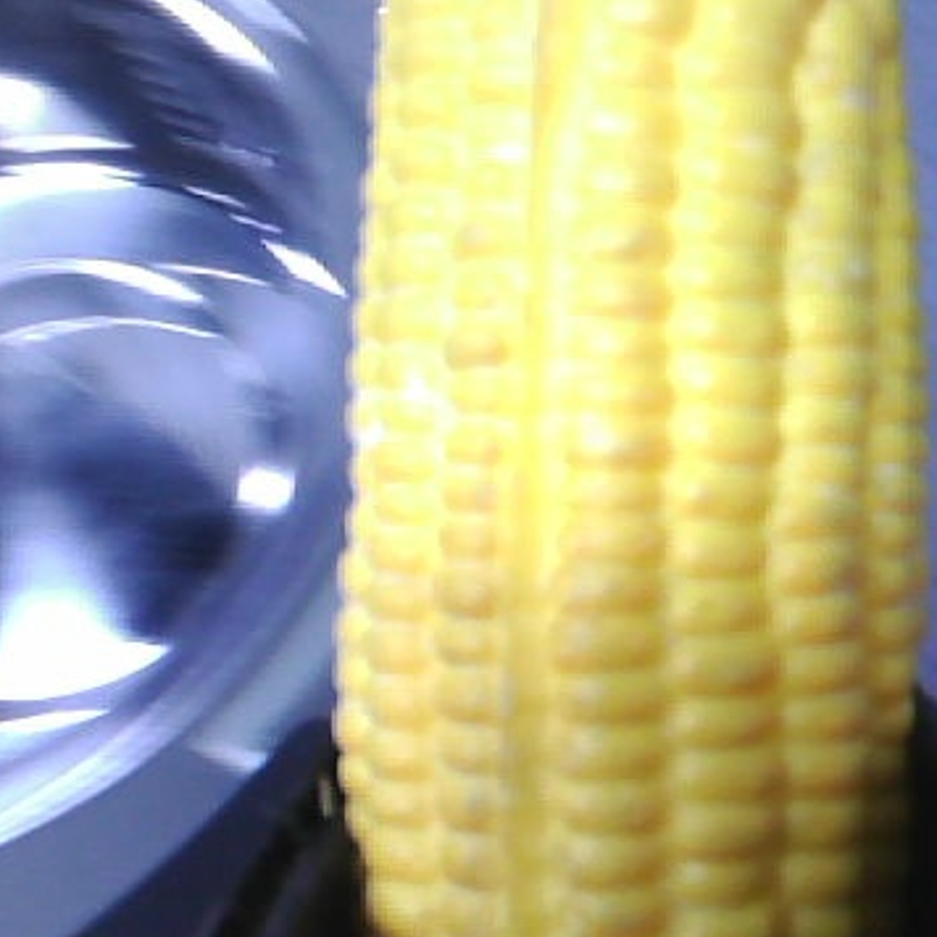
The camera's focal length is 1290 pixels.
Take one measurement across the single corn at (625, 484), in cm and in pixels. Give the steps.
Actual span ≈ 4.2 cm
Edges: (356, 484), (925, 484)
Span in pixels = 925 − 356 = 569 px
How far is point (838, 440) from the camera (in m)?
0.090
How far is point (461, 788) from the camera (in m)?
0.086
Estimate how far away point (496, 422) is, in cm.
8.6
